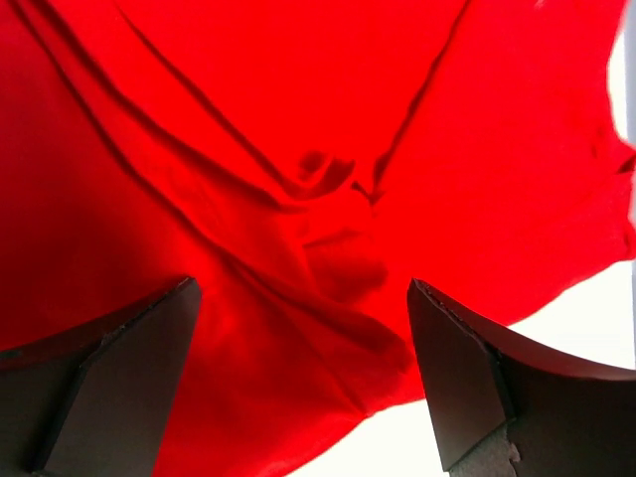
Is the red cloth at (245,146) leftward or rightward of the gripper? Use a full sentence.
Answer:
Measured against the claw, the red cloth lies left.
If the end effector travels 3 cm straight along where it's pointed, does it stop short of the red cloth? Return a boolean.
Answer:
True
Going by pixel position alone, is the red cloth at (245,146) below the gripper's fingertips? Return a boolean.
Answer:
False.
